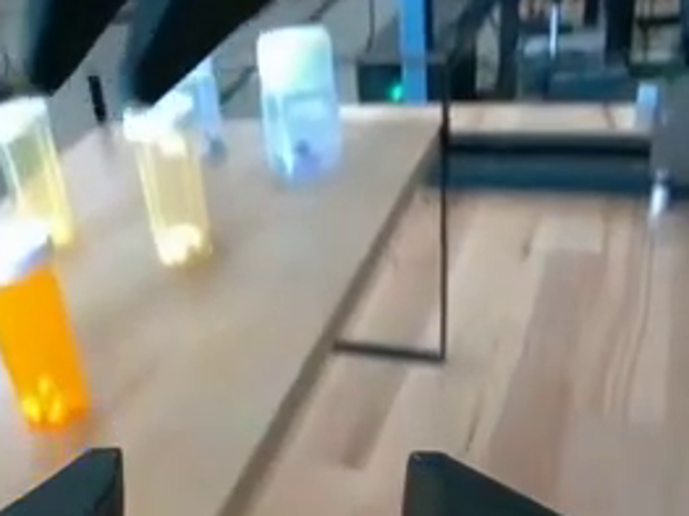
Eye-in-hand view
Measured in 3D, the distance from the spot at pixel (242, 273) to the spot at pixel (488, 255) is 12.9 inches.
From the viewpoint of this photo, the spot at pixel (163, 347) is 11.5 inches away.
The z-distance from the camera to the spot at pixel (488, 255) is 24.8 inches.
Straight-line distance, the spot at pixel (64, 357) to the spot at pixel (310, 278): 4.2 inches.
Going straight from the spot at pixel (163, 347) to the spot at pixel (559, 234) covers 16.5 inches.
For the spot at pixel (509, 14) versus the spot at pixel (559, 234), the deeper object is the spot at pixel (509, 14).
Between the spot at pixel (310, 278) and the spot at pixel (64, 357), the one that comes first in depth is the spot at pixel (64, 357).
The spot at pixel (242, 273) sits 13.1 inches from the camera.
